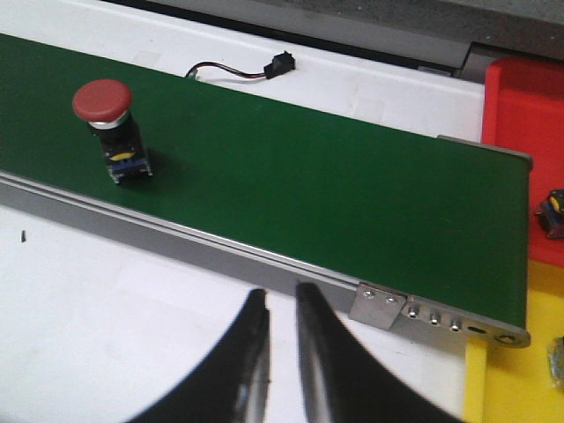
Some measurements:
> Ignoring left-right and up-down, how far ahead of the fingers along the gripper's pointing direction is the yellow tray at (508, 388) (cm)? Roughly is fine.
16
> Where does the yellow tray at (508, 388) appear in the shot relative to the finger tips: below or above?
Below
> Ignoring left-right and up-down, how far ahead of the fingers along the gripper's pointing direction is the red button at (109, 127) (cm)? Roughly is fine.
19
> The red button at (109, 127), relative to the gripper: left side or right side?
left
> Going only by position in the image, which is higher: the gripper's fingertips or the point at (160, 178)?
The point at (160, 178)
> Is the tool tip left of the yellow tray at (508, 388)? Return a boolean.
True
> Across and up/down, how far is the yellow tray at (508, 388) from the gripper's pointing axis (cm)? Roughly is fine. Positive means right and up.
[17, -17]
